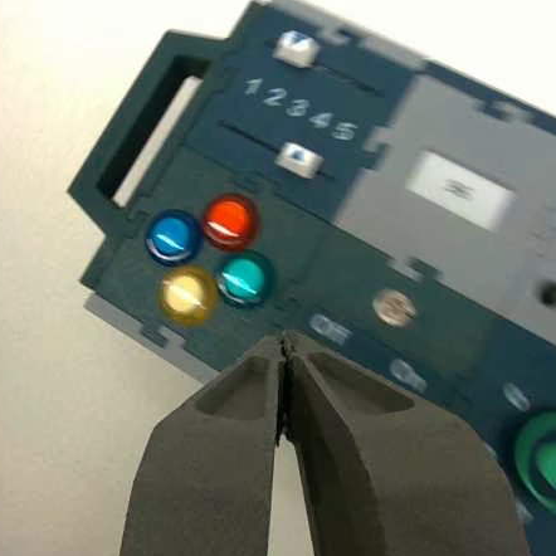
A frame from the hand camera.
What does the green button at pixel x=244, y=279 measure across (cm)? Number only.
2.7

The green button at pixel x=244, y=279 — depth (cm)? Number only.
27.9

